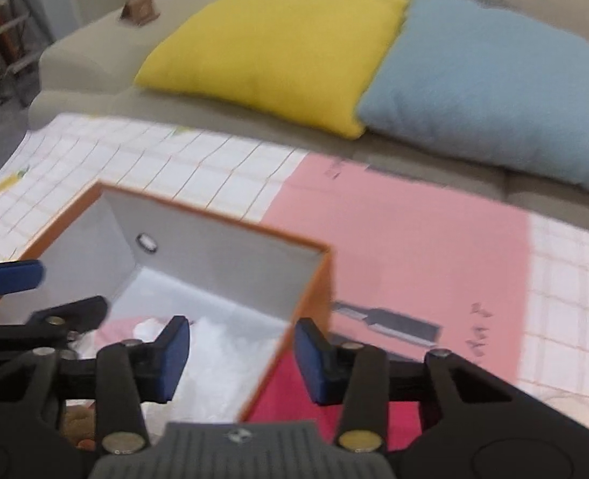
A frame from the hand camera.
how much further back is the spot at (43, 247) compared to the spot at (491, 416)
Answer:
Estimated 20.9 cm.
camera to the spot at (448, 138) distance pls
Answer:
Roughly 46.2 cm from the viewpoint.
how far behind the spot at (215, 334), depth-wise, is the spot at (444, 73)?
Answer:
Around 12.6 cm, I think.
